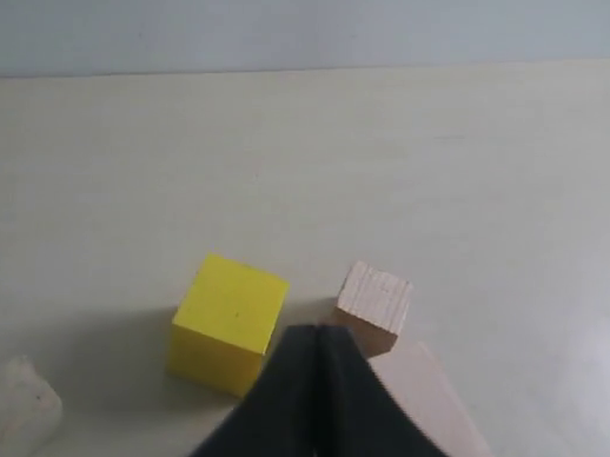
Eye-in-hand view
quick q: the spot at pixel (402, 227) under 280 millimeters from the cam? Nope
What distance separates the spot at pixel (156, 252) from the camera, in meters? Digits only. 0.466
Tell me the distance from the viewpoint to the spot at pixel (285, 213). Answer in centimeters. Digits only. 53.0
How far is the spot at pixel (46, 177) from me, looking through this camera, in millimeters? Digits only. 494
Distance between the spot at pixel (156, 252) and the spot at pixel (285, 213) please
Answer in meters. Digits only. 0.124
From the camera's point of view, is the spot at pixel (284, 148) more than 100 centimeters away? Nope
